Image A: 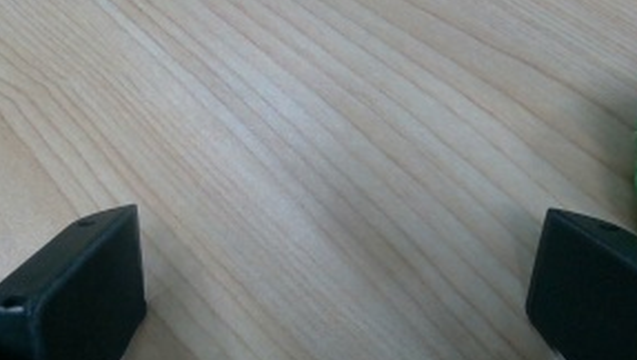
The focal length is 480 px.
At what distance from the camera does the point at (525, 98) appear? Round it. 5 in
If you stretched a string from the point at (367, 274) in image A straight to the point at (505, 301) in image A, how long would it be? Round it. 1 in
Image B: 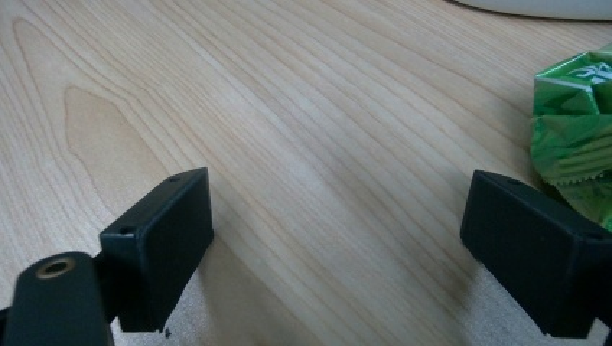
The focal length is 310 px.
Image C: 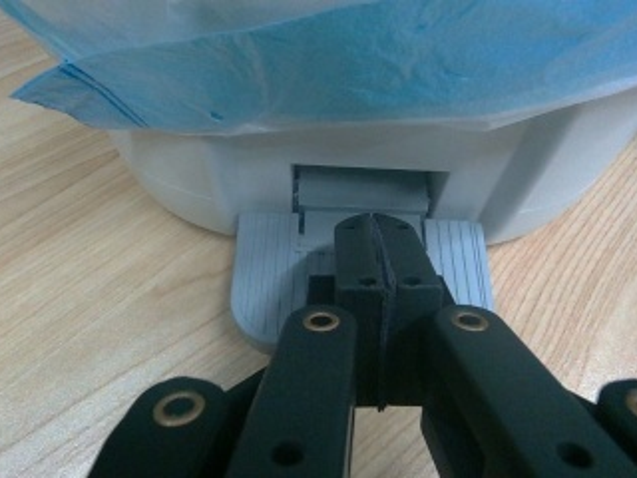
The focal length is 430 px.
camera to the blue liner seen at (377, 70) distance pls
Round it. 3 in
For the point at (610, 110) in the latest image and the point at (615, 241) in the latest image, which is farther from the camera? The point at (615, 241) in the latest image
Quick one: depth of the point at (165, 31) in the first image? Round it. 5 in
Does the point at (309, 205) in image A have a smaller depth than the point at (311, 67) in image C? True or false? False
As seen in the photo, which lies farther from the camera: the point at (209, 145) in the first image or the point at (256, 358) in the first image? The point at (209, 145) in the first image
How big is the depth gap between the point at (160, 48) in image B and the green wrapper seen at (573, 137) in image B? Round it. 2 in
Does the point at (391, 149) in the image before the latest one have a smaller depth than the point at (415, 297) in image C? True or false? False
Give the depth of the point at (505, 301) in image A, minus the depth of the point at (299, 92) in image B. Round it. -1 in
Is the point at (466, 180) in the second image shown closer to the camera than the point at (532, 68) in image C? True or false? False
